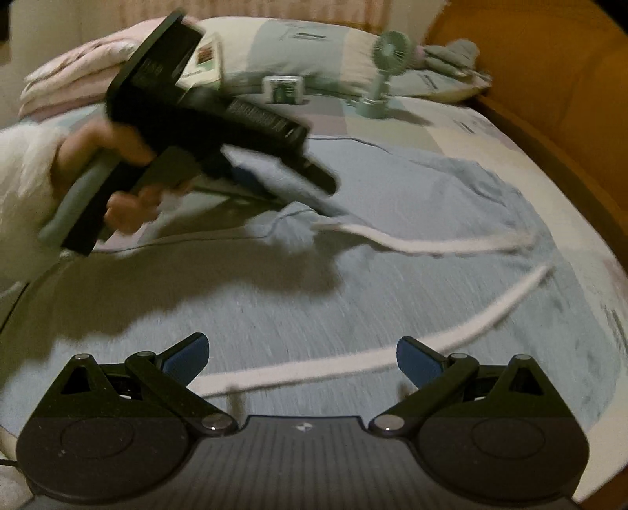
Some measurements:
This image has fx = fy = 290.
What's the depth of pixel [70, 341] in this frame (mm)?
Its depth is about 178 millimetres.
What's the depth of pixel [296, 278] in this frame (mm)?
Its depth is about 230 millimetres.
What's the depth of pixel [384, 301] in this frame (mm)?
Its depth is about 214 millimetres.
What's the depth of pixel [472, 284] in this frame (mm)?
Its depth is about 222 millimetres.
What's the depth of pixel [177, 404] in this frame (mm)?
Its depth is about 60 millimetres.
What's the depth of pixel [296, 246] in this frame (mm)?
Its depth is about 251 millimetres.
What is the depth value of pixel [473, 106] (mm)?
Somewhere near 751 millimetres.
